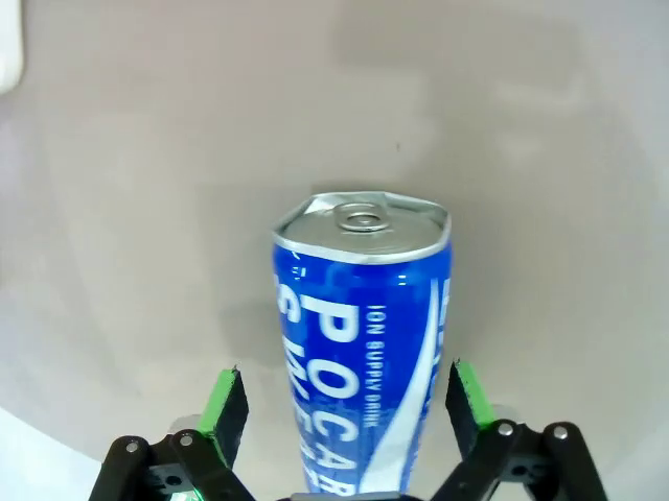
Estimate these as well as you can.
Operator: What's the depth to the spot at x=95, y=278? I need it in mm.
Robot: 182 mm
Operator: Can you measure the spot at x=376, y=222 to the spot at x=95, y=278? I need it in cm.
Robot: 16.7 cm
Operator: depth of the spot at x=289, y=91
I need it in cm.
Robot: 12.2 cm
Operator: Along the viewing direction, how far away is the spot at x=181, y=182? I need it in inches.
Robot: 5.7 in
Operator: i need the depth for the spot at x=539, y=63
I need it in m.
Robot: 0.101 m
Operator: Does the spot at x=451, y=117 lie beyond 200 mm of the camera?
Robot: no
